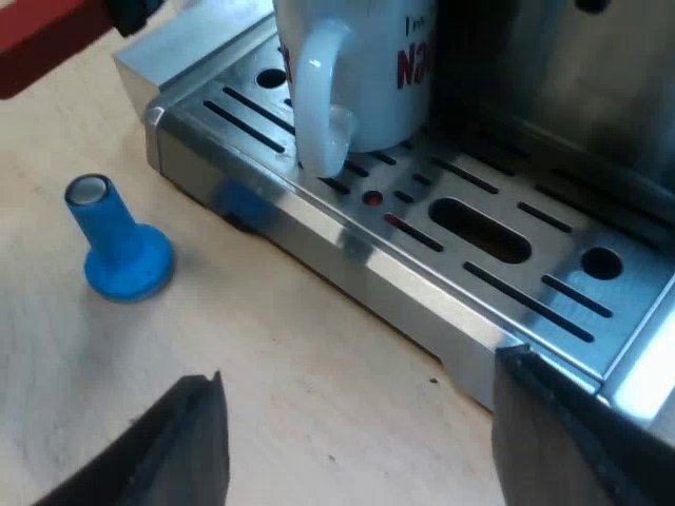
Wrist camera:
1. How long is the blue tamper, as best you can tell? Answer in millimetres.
Approx. 74 millimetres
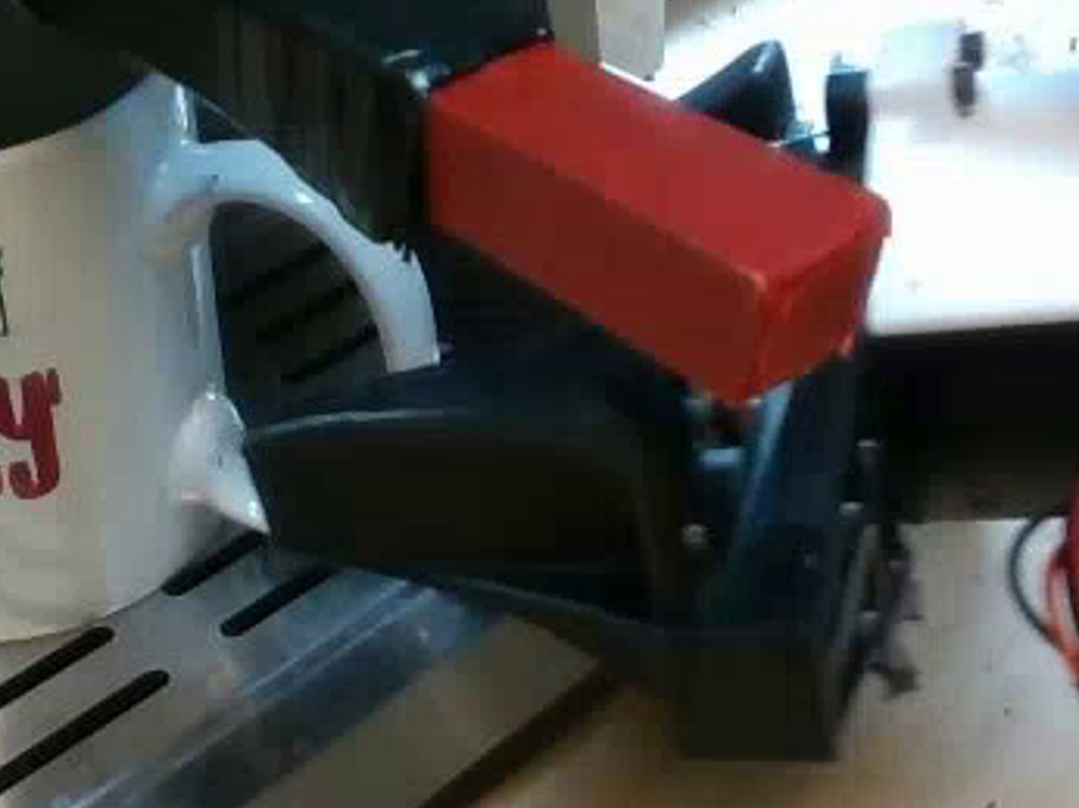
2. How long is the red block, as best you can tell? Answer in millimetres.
Approx. 49 millimetres
